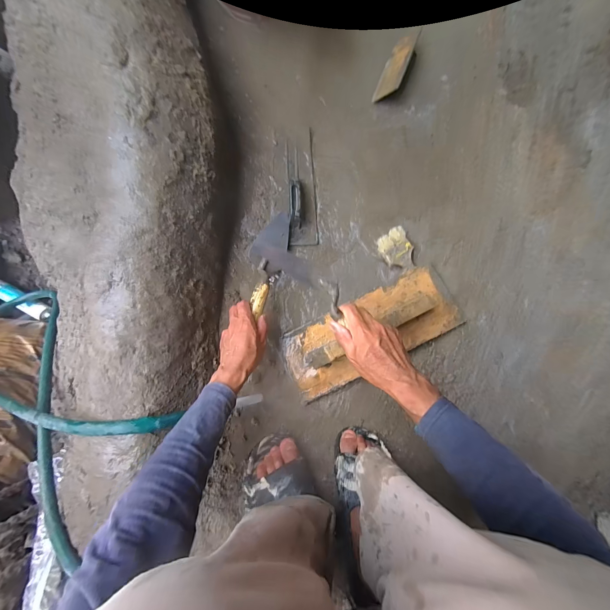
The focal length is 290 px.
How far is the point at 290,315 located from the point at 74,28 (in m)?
0.605

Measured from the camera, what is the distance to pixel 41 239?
0.608 m

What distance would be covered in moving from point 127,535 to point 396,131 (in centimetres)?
88.7

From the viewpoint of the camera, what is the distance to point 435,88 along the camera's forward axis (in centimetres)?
71.0

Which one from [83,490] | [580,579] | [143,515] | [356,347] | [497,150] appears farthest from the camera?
[497,150]

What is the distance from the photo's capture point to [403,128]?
2.327 feet

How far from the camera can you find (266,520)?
0.283 meters

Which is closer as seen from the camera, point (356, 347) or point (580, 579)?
point (580, 579)

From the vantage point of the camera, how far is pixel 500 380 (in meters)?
0.602

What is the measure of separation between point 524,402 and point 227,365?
0.589 metres

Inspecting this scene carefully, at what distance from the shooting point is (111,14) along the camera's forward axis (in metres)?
0.443

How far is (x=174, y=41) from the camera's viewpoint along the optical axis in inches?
19.38

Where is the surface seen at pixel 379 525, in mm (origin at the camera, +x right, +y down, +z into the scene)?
(96, 286, 371)

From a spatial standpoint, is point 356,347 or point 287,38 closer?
point 356,347

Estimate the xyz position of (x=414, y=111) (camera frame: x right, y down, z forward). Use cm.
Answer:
(27.2, -47.9, 71.0)

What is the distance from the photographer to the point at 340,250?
0.686 meters

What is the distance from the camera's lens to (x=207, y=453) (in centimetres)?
40.5

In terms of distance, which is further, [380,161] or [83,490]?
[380,161]

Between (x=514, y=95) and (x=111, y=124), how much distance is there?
861 mm

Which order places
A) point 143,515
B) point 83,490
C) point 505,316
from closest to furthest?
point 143,515
point 83,490
point 505,316

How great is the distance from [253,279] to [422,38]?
714 mm

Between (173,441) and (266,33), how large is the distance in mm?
898

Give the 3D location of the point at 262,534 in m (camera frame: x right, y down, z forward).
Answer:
(-0.038, 0.205, 0.256)
